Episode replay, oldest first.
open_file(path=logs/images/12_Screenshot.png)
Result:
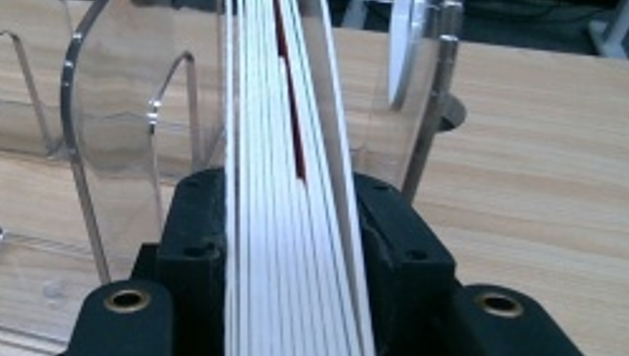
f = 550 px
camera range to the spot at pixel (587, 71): 38 cm
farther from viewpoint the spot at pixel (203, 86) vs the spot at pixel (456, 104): The spot at pixel (456, 104)
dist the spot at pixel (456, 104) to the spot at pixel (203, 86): 16 cm
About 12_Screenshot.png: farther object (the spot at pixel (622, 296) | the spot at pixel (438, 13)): The spot at pixel (622, 296)
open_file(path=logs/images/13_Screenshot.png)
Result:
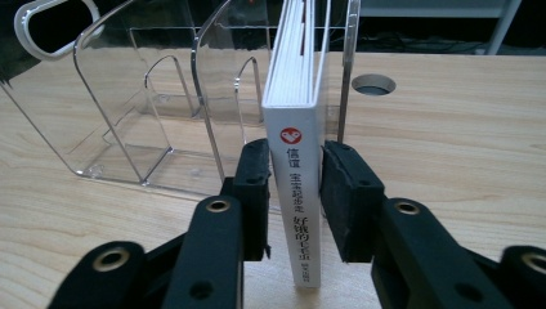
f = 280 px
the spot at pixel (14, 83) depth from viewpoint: 20 cm
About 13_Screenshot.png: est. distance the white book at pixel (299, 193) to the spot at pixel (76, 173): 25 cm
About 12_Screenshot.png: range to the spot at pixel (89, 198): 13 cm
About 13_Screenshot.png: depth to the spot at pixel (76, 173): 26 cm
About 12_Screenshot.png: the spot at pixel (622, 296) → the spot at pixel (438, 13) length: 18 cm
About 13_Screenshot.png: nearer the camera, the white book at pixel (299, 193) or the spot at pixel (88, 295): The spot at pixel (88, 295)
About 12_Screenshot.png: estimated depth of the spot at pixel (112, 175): 15 cm
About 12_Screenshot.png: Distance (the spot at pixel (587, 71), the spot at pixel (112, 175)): 33 cm
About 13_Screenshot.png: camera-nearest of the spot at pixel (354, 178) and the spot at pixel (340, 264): The spot at pixel (354, 178)
